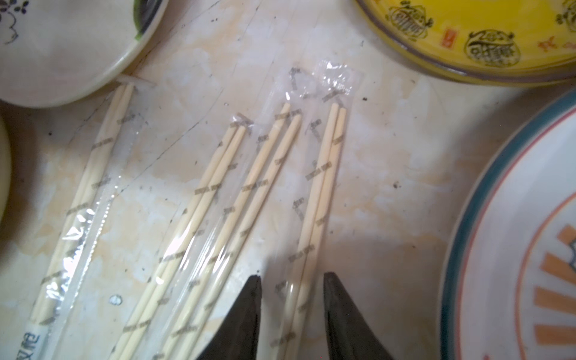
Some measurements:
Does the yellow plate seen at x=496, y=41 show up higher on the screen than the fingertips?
yes
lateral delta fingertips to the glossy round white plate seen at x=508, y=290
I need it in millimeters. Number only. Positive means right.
95
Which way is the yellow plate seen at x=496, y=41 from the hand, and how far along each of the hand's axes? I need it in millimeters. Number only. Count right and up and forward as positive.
[102, 100, 56]
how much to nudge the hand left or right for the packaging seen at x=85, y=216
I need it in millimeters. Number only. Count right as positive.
-123
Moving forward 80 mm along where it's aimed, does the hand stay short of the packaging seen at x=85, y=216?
no
